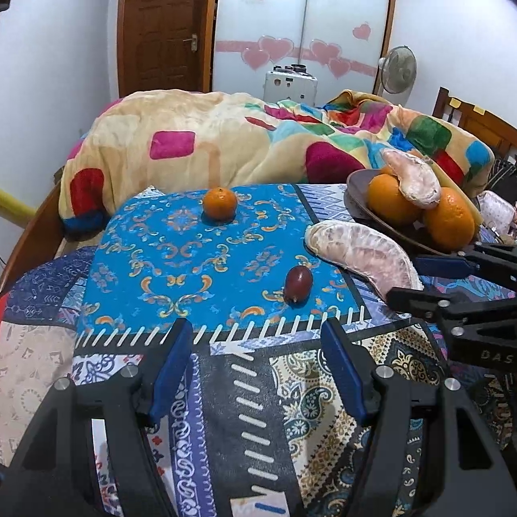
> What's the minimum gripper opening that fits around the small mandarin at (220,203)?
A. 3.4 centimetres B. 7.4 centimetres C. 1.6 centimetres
A. 3.4 centimetres
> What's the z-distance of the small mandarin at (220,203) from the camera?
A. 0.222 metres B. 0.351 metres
A. 0.222 metres
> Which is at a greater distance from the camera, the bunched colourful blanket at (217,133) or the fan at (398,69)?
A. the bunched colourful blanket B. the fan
B. the fan
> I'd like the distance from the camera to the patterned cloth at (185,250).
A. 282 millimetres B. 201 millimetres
B. 201 millimetres
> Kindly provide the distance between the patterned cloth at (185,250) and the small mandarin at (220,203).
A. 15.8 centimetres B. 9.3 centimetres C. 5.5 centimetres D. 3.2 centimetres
C. 5.5 centimetres
